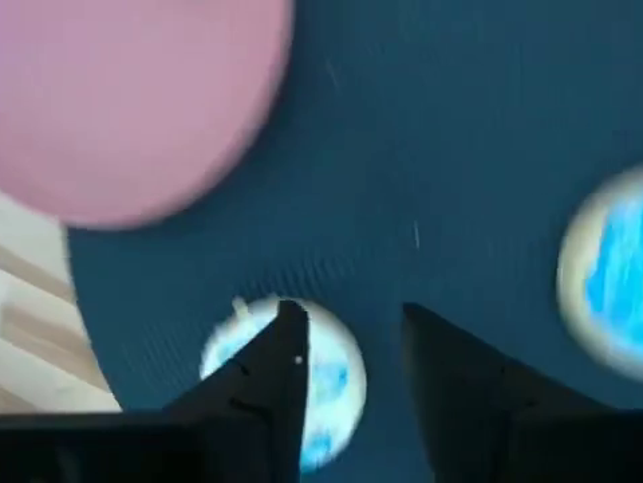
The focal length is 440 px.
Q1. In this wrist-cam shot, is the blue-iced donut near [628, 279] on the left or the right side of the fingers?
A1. right

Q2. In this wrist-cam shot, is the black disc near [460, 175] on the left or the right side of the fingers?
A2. right

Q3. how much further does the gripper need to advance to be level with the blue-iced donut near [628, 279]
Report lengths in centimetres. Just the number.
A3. 6.4

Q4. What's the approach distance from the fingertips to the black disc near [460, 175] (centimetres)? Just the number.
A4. 11.0

